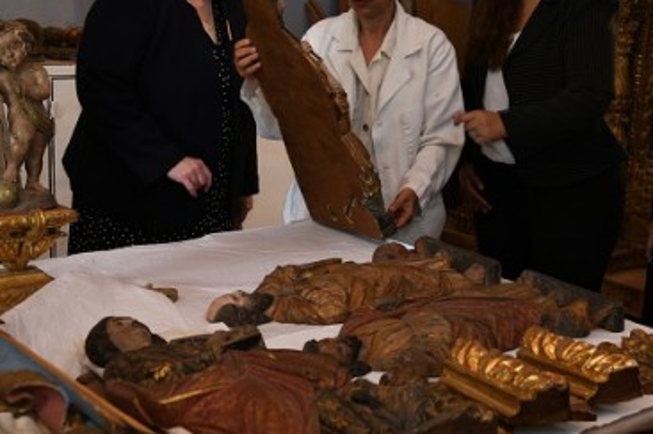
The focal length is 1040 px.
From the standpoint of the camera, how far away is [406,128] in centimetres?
296

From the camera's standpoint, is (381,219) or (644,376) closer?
(644,376)

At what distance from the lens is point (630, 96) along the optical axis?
196 inches

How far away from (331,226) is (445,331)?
3.38 ft

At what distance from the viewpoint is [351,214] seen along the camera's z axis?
2.77m

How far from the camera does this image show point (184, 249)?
2689mm

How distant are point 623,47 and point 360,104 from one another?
2.35 metres

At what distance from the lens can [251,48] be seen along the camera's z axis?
109 inches

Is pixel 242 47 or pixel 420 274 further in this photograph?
pixel 242 47

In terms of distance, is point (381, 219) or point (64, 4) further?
point (64, 4)

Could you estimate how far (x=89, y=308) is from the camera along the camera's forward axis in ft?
6.66

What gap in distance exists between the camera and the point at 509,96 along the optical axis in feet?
9.98

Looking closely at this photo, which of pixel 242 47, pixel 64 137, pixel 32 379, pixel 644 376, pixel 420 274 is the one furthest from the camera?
pixel 64 137

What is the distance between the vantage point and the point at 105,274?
2404 millimetres

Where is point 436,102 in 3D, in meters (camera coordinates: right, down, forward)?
(0.32, -0.33, 2.98)

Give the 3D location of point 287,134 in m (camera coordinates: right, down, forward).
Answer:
(-0.11, -0.23, 2.86)

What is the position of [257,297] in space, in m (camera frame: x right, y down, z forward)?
(-0.14, 0.17, 2.18)

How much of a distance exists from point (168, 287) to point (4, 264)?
1.16 ft

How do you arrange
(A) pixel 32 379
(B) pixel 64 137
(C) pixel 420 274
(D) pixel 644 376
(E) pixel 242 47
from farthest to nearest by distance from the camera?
(B) pixel 64 137 → (E) pixel 242 47 → (C) pixel 420 274 → (D) pixel 644 376 → (A) pixel 32 379

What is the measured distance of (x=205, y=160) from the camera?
9.70 ft

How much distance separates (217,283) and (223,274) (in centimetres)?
6

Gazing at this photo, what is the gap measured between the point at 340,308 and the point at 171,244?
739mm

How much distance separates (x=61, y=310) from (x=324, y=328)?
20.4 inches
